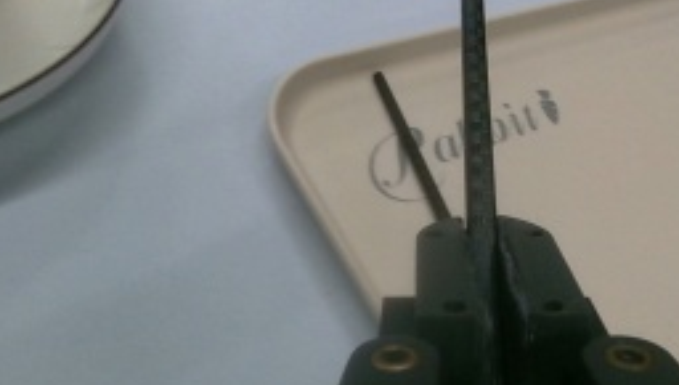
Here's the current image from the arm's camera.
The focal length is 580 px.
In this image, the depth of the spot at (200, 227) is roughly 0.197 meters.
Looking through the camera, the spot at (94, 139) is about 0.210 meters away.
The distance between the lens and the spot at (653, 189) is 0.234 meters.
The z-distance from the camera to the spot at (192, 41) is 0.242 meters.
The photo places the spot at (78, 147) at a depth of 0.207 meters.
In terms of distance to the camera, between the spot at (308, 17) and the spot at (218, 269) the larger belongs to the spot at (308, 17).
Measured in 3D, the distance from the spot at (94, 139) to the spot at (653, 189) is 0.221 meters.
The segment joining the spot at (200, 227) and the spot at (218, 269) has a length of 0.017 meters.
